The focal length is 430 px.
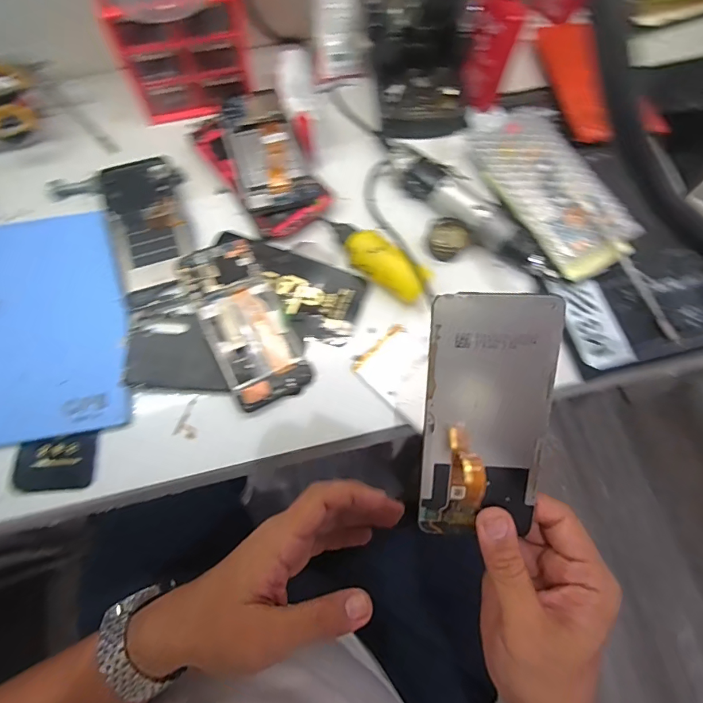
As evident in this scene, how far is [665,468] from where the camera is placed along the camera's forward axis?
43.40 inches

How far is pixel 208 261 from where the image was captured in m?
0.390

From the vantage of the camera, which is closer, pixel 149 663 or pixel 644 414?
pixel 149 663

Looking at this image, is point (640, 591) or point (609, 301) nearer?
point (609, 301)

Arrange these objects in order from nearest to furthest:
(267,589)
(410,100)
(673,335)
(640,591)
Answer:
1. (267,589)
2. (673,335)
3. (410,100)
4. (640,591)

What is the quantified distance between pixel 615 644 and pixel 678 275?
1020mm

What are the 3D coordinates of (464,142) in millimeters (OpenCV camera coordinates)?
(119, -224, 450)

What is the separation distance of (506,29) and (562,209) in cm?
18.4

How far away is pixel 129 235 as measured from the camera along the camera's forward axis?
1.306 ft

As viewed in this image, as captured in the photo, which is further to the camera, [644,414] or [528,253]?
[644,414]

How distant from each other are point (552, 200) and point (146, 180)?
0.406m

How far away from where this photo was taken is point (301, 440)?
0.367 m

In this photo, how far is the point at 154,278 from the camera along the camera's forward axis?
0.391 meters

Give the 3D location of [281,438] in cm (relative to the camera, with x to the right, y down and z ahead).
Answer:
(-6.1, 7.3, 36.5)

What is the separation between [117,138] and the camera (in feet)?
1.465

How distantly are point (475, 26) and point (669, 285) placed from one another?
1.043 ft

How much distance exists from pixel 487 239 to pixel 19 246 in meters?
0.452

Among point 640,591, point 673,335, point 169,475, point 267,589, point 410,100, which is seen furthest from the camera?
point 640,591

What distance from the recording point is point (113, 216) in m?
0.398

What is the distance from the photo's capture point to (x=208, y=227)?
0.416 metres

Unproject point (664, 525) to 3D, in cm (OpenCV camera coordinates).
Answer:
(74.4, 41.1, 108.6)

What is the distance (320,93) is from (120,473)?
44.7 centimetres

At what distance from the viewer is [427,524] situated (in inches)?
11.09
